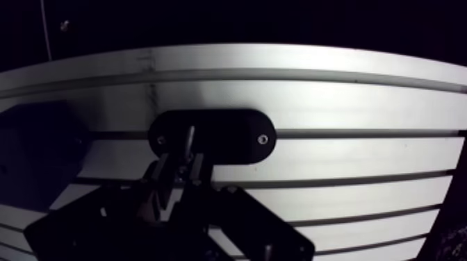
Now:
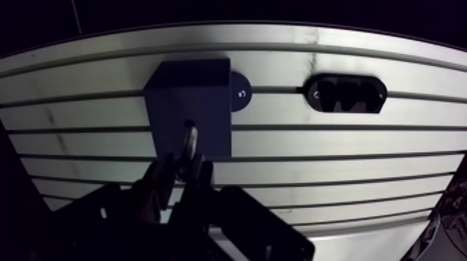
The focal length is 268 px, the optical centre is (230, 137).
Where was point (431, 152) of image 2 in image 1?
[384, 212]
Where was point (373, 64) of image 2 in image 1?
[247, 91]
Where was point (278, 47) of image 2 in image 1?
[114, 81]
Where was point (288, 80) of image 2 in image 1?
[129, 122]
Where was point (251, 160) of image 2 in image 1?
hidden
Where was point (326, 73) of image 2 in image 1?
[176, 109]
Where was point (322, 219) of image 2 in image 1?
out of view
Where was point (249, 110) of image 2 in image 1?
[97, 161]
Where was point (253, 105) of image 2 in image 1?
[99, 154]
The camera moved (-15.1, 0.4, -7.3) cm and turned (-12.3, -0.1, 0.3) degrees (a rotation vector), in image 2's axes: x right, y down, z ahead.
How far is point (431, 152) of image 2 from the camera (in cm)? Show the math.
Same point in image 1: (384, 212)
Lens distortion: too large to triangulate
Depth by eye ~ 34.6 cm
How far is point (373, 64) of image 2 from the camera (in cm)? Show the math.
Same point in image 1: (247, 91)
Lens distortion: too large to triangulate
Depth by eye ~ 26.7 cm
